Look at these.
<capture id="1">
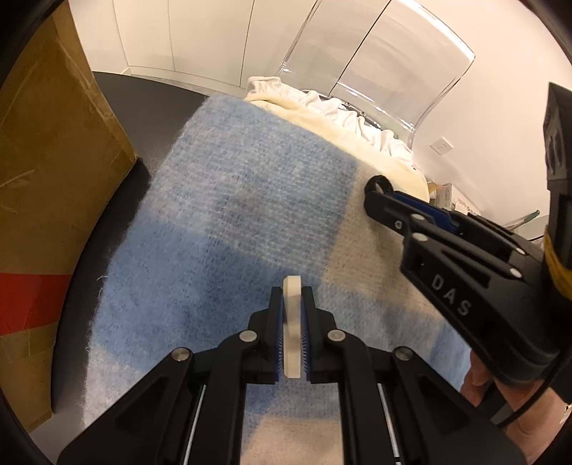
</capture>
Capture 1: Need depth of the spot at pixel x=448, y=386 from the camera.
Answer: 1.7 inches.
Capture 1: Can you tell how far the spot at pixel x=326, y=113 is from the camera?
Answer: 21.2 inches.
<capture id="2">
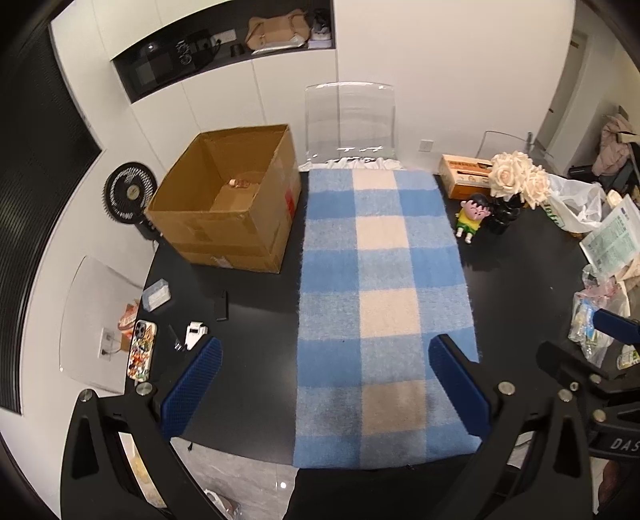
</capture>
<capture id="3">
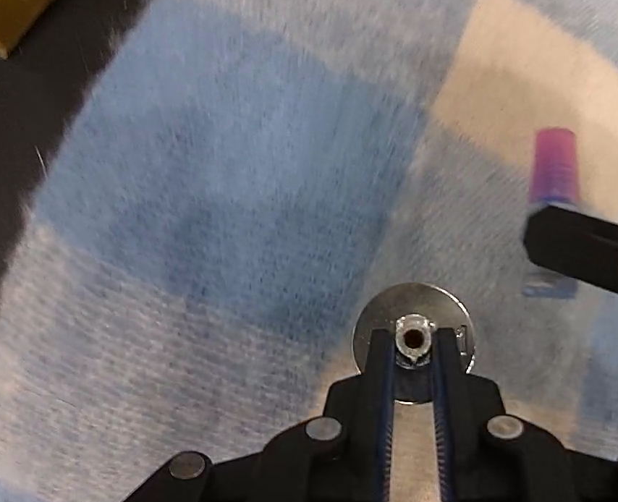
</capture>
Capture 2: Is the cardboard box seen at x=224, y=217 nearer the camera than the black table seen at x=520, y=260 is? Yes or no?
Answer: Yes.
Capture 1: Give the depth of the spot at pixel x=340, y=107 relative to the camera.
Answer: 22.1 inches.
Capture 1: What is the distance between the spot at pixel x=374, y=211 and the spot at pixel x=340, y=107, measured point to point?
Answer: 21.7 inches.
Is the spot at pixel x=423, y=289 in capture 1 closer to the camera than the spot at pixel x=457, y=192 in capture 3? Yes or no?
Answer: Yes.
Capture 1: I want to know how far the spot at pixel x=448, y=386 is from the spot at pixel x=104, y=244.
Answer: 8.5 inches.
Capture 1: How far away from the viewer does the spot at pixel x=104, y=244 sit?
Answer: 4.9 inches.
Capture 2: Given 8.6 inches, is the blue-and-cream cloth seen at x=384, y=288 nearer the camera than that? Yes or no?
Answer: No.
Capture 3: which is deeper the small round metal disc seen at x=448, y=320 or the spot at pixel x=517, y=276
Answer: The spot at pixel x=517, y=276.
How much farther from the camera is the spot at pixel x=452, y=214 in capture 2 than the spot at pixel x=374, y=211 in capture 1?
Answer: 17.8 inches.
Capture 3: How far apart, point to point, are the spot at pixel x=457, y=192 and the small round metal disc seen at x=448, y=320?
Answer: 2.7 inches.
